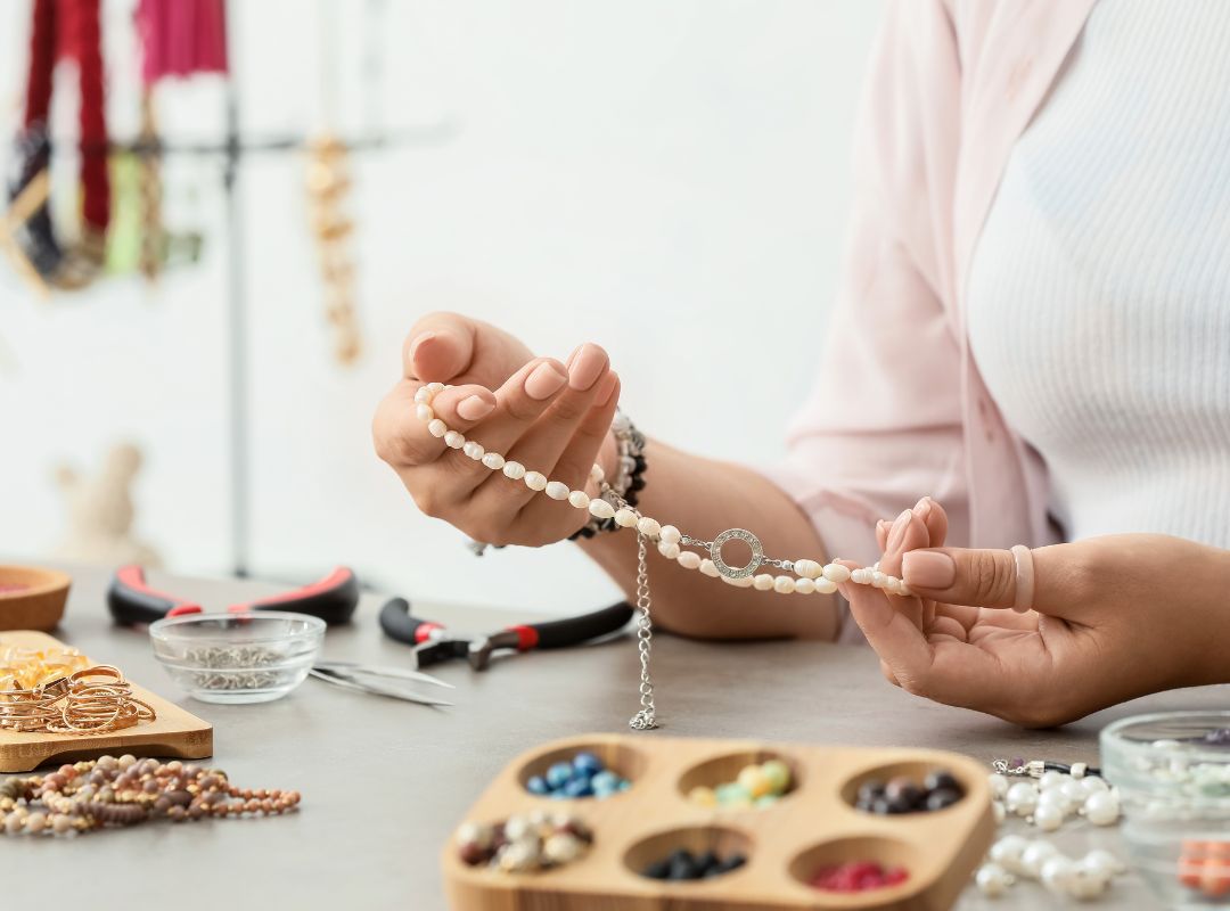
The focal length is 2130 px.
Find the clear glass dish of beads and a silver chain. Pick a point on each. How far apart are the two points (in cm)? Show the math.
Clear glass dish of beads: pixel (237, 653), depth ≈ 102.8 cm
Silver chain: pixel (645, 642), depth ≈ 101.8 cm
Offset in the image plane ≈ 19.7 cm
Depth offset = 102.8 - 101.8 = 1.0 cm
Distance = √(offset in the image plane² + depth offset²) = √(19.7² + 1.0²) = 19.7 cm
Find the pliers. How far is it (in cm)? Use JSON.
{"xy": [510, 637], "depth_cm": 113.0}
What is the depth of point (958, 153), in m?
1.293
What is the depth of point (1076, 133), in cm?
119.7
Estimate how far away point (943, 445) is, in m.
1.306
